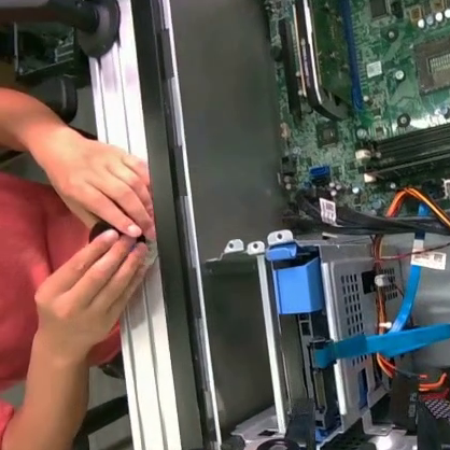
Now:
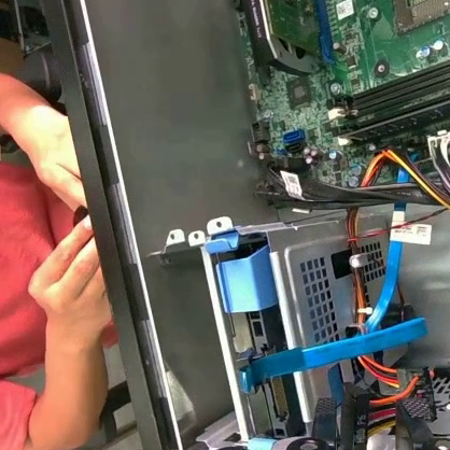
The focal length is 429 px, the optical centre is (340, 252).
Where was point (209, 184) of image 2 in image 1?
[247, 206]
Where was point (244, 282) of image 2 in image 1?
[298, 287]
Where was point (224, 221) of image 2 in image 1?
[285, 233]
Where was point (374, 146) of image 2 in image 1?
[394, 185]
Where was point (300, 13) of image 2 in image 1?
[339, 69]
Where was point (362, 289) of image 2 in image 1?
[383, 306]
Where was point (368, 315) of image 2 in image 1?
[388, 329]
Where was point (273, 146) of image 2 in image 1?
[299, 179]
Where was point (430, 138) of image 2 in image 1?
[445, 180]
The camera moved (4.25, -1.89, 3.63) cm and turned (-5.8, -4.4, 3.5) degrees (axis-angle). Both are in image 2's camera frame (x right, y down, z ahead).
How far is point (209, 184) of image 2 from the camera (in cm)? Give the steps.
Match in image 1: (247, 206)
Lens distortion: small
Corrected for the turn = (247, 206) rotated by (5.8, 4.4, -3.5) degrees = (276, 167)
Shift in x = 276 − 209 = 67 px
Pixels from centre = 276 − 340 = -64 px
Depth = (focal length × move right − pixels from centre × move ahead) / shift = (429 × 4.25 − (-64) × 3.63) / 67 = (1823.25 − (-232.32)) / 67 = 2055.57 / 67 = 30.7 cm
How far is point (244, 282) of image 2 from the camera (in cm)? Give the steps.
Match in image 1: (298, 287)
Lens distortion: small
Corrected for the turn = (298, 287) rotated by (5.8, 4.4, -3.5) degrees = (332, 245)
Shift in x = 332 − 244 = 88 px
Pixels from centre = 332 − 340 = -8 px
Depth = (focal length × move right − pixels from centre × move ahead) / shift = (429 × 4.25 − (-8) × 3.63) / 88 = (1823.25 − (-29.04)) / 88 = 1852.29 / 88 = 21.0 cm
